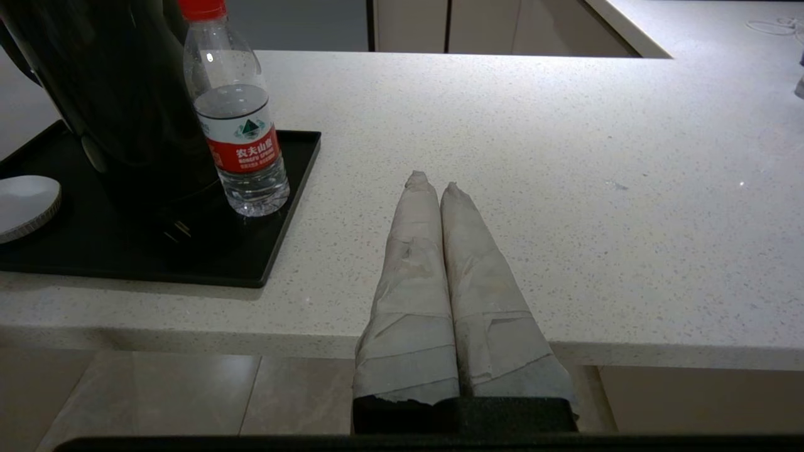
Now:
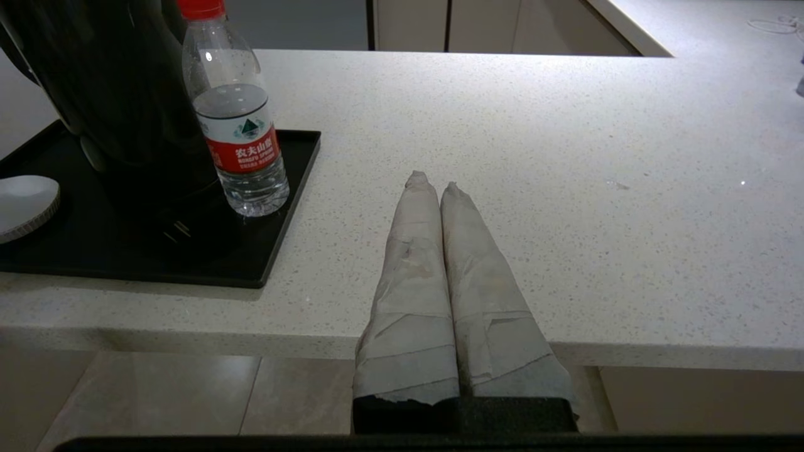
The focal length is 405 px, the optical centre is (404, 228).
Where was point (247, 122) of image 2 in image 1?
[248, 122]
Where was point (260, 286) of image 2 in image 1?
[260, 286]
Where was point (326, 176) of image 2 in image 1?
[327, 176]
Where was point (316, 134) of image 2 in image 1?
[317, 135]
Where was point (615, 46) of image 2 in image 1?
[614, 47]
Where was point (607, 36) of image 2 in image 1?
[606, 37]
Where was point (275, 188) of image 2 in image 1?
[275, 188]
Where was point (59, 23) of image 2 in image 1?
[62, 24]
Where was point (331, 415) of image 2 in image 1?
[331, 416]
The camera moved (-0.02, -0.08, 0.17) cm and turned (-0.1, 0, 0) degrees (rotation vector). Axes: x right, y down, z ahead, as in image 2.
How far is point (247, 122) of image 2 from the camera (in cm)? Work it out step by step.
Match in image 1: (248, 122)
Lens distortion: small
Without the rotation = (248, 122) rotated by (0.1, 0, 0) degrees = (248, 121)
Shift in x = 248 - 247 = 1 px, too small to triangulate
Estimated depth ≈ 35.1 cm
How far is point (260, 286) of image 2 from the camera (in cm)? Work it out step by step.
Match in image 1: (260, 286)
Lens distortion: small
Without the rotation = (260, 286) rotated by (0.1, 0, 0) degrees = (260, 285)
Shift in y = 285 - 286 = -1 px, too small to triangulate
Estimated depth ≈ 36.2 cm
